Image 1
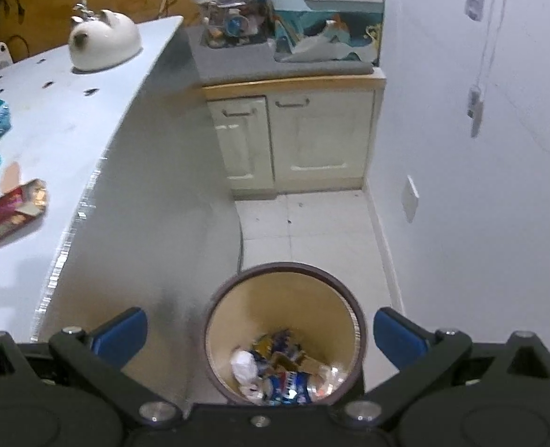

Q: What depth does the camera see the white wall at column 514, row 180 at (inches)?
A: 16.7 inches
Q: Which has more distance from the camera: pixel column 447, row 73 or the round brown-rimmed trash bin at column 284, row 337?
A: the round brown-rimmed trash bin at column 284, row 337
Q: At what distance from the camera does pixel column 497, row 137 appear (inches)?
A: 17.9 inches
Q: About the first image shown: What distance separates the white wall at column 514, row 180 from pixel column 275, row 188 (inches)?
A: 38.8 inches
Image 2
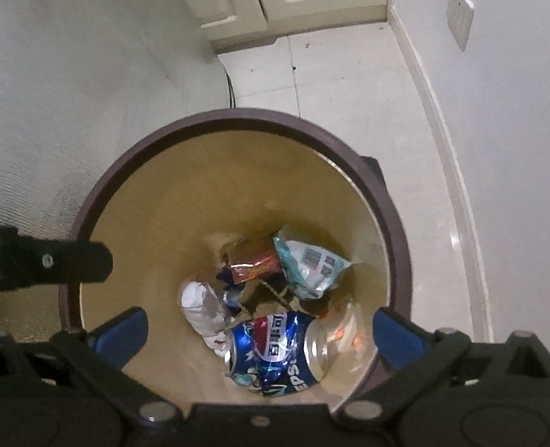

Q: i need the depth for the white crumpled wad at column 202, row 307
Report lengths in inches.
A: 14.5 inches
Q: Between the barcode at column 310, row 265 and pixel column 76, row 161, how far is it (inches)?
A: 11.1 inches
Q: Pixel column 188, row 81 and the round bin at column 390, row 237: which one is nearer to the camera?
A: the round bin at column 390, row 237
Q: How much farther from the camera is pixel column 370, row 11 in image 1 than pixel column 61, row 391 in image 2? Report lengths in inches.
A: 31.6 inches
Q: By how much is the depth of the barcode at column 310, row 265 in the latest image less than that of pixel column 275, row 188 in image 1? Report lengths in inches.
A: 39.5 inches
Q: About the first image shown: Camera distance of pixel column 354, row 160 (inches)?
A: 49.4 inches
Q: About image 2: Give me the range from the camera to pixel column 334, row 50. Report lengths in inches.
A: 34.7 inches
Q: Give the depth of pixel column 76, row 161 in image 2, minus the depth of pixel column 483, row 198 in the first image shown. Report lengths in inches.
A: -6.7 inches
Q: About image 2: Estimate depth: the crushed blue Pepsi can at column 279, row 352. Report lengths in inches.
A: 13.2 inches
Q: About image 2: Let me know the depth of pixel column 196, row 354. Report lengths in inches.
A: 14.6 inches
